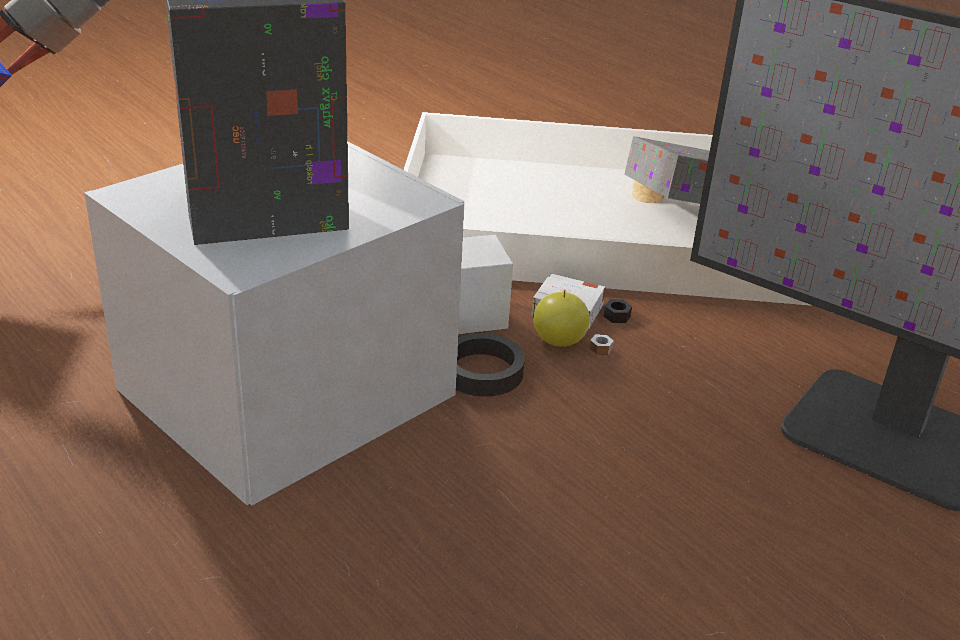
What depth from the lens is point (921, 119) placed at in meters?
1.084

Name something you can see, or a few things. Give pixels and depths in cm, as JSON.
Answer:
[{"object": "nut", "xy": [601, 344], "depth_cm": 137.0}, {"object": "box", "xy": [261, 116], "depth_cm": 99.8}]

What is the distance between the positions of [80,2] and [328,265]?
54.6 centimetres

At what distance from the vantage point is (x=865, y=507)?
1158 millimetres

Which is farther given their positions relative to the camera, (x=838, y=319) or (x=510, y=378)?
(x=838, y=319)

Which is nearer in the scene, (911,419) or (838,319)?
(911,419)

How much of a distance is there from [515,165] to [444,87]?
1.237 ft

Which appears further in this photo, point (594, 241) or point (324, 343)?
point (594, 241)

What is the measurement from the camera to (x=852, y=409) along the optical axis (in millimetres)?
1288

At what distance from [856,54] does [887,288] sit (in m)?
0.257

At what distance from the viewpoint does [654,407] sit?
1.288 metres

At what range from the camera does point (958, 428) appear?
1.267m

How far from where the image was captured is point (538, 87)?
7.068 feet

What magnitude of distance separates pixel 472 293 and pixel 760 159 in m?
0.388

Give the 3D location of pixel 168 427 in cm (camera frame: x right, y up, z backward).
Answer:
(-34.2, -11.8, -119.1)

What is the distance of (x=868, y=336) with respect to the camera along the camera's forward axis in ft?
4.735

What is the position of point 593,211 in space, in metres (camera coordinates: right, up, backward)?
(0.178, 0.171, -1.704)

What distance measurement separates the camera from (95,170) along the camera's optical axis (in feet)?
5.719
